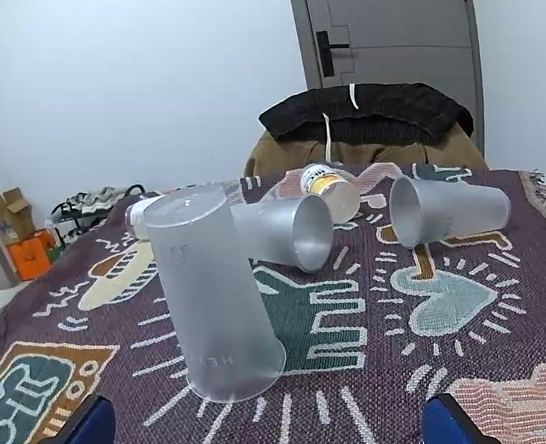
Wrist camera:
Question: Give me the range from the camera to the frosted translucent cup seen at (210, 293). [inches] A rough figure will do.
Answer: 9 in or so.

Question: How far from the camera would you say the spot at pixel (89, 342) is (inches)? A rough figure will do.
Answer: Its depth is about 14 in.

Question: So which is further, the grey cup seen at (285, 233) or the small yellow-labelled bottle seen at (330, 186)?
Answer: The small yellow-labelled bottle is the farther one.

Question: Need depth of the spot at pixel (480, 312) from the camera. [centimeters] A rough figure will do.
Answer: About 30 cm.

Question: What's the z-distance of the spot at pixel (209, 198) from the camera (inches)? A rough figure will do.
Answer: Estimated at 10 in.

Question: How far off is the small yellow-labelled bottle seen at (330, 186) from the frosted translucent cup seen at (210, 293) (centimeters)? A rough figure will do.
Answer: About 30 cm.

